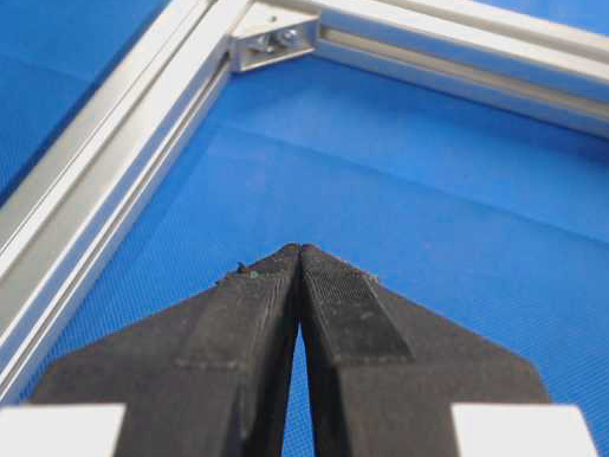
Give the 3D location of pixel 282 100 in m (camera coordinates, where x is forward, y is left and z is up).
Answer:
(0.313, 0.009, 0.053)

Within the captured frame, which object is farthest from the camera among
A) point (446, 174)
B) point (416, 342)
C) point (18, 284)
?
point (446, 174)

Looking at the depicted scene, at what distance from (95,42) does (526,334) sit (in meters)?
0.218

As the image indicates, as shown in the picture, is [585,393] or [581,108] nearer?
[585,393]

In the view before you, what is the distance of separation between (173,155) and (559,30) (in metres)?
0.163

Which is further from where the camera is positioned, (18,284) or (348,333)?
(18,284)

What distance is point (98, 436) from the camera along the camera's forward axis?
0.066m

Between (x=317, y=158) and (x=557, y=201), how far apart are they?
92mm

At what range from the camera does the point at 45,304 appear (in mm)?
229

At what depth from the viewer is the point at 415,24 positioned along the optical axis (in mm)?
305

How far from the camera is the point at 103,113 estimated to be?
274 mm

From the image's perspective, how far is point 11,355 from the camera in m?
0.219

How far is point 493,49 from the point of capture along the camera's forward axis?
0.972 ft

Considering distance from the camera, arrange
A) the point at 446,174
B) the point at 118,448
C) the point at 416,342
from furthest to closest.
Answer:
the point at 446,174
the point at 416,342
the point at 118,448

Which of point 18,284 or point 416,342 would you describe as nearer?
point 416,342

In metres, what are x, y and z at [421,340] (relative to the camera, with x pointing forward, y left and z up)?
(0.088, -0.014, -0.013)

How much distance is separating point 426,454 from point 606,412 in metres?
0.188

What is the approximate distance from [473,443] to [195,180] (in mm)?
225

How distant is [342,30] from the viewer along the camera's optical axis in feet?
1.056

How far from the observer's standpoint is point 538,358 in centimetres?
24.2

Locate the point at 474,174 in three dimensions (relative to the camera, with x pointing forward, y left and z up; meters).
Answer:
(0.292, -0.066, 0.021)

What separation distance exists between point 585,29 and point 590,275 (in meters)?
0.147

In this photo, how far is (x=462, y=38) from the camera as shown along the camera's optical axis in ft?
0.984
